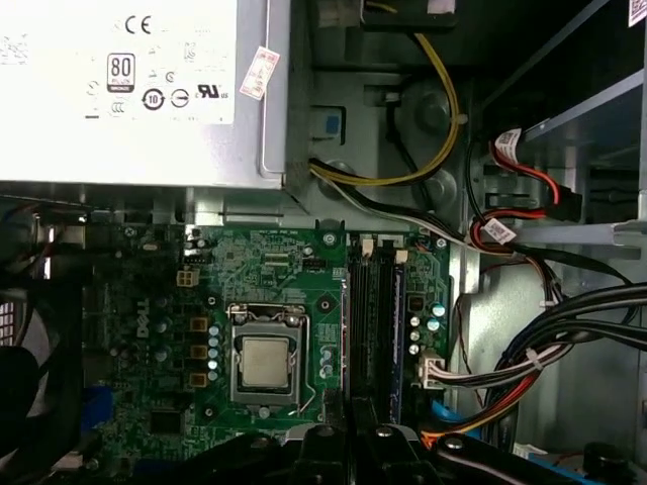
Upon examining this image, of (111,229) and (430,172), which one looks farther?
(111,229)

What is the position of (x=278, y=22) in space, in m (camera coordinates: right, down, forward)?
(-0.014, -0.068, 0.120)

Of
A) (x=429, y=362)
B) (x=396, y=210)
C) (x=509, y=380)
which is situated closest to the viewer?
(x=509, y=380)

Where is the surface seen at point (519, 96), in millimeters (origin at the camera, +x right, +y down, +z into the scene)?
(105, -81, 212)

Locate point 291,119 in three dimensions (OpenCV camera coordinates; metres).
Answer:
(-0.011, -0.042, 0.133)

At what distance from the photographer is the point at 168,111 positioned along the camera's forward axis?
0.12 metres

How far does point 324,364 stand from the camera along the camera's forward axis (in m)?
0.26

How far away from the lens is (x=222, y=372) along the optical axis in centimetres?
26.4

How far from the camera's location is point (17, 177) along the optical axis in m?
0.12

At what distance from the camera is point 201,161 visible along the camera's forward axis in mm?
121

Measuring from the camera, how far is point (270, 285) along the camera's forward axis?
263mm

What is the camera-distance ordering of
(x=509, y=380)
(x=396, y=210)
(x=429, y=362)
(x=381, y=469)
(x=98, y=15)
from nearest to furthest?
(x=381, y=469), (x=98, y=15), (x=509, y=380), (x=429, y=362), (x=396, y=210)

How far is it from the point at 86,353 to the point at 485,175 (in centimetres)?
28.9

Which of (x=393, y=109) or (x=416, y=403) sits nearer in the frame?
(x=416, y=403)

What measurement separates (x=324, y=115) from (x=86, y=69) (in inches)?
6.70

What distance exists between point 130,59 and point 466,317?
0.24m

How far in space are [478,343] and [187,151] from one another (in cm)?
23.4

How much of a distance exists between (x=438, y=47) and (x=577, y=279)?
0.15 meters

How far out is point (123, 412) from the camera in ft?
0.88

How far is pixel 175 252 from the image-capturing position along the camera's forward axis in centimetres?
26.4

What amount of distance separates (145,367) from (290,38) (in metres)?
0.23

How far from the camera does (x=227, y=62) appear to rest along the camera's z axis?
12.0 cm

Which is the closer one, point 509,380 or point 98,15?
point 98,15
